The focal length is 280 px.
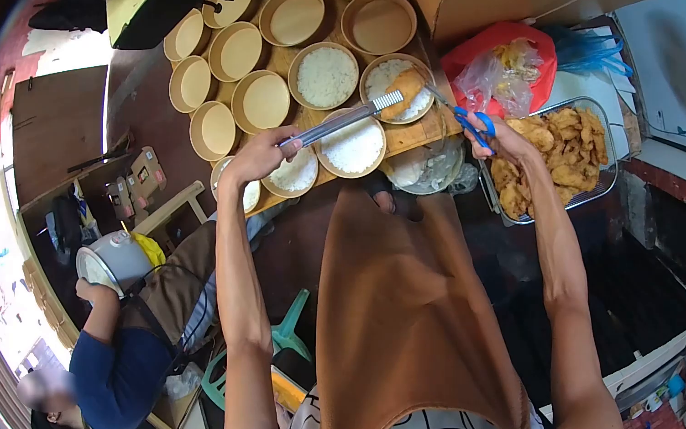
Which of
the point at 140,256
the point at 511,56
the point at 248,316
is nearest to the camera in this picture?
the point at 248,316

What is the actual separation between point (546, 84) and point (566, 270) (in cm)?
47.5

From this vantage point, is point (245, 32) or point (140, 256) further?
point (140, 256)

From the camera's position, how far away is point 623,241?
3.456 ft

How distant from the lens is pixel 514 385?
0.676 ft

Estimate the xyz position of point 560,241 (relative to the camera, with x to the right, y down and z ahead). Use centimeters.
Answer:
(32.7, 3.4, 32.9)

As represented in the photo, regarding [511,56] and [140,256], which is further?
[140,256]

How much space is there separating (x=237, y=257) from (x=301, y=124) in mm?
352

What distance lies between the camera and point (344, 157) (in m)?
0.599

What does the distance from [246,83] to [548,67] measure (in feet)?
2.271

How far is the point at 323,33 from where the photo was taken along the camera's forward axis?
518mm

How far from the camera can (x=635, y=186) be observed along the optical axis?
88.9cm

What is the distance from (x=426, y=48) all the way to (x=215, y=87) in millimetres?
490

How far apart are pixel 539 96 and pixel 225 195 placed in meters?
0.707

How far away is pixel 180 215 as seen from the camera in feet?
5.574

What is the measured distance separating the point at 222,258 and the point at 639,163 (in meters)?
1.826

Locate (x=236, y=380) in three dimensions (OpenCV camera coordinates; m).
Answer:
(-0.135, 0.192, 0.276)

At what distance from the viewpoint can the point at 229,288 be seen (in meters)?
0.363

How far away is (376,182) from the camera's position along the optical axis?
1.281 meters

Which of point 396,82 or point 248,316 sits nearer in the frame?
point 248,316

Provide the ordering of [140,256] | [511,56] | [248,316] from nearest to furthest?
[248,316]
[511,56]
[140,256]

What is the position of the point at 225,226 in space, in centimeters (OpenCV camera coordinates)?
(-16.5, 1.3, 37.0)

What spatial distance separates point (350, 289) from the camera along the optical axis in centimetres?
44.9
